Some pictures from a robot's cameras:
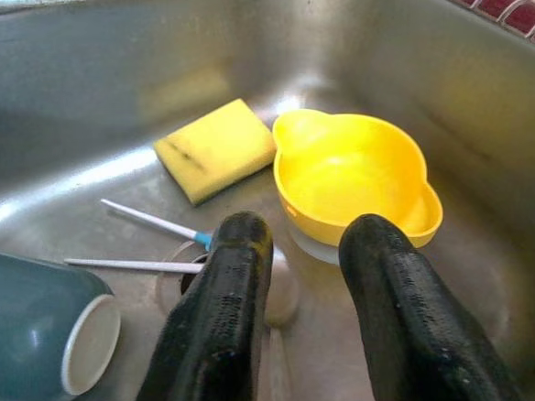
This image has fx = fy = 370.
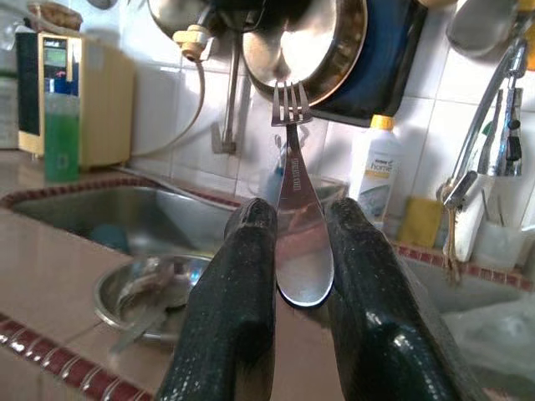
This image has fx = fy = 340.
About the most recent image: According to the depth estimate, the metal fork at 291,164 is 0.136 meters from the camera.
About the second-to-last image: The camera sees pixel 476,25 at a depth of 0.218 meters.
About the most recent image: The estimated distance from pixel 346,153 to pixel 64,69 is 0.610 meters.
